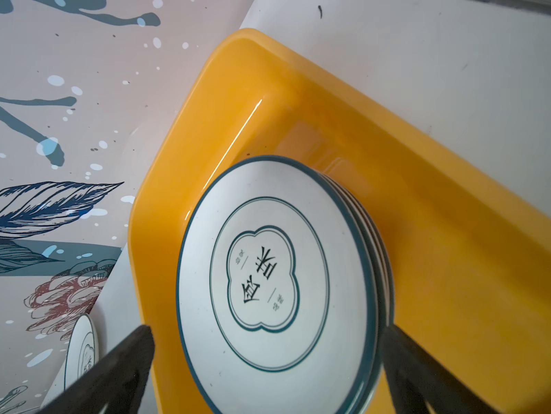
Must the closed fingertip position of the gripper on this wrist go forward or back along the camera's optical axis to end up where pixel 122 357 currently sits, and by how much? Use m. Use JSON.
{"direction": "back", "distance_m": 0.021}

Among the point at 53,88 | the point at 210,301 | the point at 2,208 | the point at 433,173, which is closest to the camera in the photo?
the point at 433,173

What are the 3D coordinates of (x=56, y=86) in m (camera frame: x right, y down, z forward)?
(-0.267, -0.137, 0.270)

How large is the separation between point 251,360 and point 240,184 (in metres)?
0.125

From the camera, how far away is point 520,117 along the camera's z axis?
5.34 inches

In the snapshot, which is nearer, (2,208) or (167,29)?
(167,29)

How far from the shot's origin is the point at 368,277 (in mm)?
119

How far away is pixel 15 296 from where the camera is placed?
1.345 feet

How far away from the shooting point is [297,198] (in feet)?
0.517

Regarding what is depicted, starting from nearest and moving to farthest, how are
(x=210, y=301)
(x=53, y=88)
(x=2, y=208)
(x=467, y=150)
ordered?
(x=467, y=150)
(x=210, y=301)
(x=53, y=88)
(x=2, y=208)

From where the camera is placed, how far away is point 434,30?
16.9 cm

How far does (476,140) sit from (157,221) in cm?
30.5

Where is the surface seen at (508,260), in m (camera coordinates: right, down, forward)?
(0.121, 0.026, 0.125)

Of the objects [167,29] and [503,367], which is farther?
[167,29]

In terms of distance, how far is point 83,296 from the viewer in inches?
19.31

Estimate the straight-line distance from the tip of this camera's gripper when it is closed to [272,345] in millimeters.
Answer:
77

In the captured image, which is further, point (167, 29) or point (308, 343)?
point (167, 29)

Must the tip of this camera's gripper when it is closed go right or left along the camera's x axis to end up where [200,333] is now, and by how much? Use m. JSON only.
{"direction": "left", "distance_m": 0.060}

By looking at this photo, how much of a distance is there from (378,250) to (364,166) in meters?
0.074

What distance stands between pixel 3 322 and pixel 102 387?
2.045 ft

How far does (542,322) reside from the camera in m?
0.117

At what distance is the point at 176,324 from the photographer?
22.4cm

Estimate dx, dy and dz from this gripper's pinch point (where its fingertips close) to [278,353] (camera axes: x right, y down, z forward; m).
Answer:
(0.006, 0.043, 0.062)

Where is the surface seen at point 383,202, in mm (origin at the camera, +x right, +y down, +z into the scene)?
(77, -3, 170)

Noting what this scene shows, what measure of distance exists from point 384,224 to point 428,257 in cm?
3.2

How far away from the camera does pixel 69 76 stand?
271 mm
